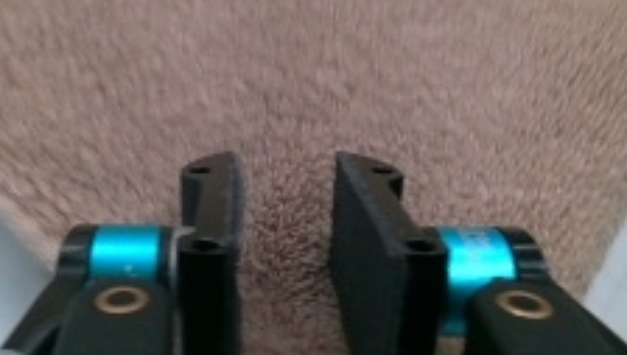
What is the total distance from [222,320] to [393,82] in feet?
0.294

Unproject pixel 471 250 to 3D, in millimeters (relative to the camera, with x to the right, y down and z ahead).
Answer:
(20, 10, 84)

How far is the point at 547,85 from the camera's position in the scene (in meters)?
0.155

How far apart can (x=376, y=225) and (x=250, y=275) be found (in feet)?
0.103

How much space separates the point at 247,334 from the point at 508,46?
10.8cm

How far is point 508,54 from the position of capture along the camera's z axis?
6.38 inches

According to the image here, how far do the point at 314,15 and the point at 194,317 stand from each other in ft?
0.347

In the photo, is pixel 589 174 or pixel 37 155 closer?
pixel 37 155

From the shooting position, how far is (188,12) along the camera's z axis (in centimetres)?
15.3

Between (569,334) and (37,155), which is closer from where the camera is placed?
(569,334)

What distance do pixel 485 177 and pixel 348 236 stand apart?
47mm

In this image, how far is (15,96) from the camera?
0.396 ft

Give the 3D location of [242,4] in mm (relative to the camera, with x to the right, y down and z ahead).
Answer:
(-19, -46, 158)

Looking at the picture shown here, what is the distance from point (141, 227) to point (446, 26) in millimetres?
113

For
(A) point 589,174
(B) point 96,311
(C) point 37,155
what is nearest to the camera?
(B) point 96,311

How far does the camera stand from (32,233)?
9.6 cm

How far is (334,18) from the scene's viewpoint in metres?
0.161

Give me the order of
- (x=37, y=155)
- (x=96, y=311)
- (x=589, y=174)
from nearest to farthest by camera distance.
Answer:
(x=96, y=311), (x=37, y=155), (x=589, y=174)

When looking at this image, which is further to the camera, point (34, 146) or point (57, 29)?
point (57, 29)

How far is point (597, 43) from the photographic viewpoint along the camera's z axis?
0.169 meters

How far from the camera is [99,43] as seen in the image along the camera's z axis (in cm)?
13.8

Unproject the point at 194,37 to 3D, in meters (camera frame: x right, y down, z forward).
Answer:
(-0.029, -0.034, 0.147)

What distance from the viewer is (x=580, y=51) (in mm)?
165
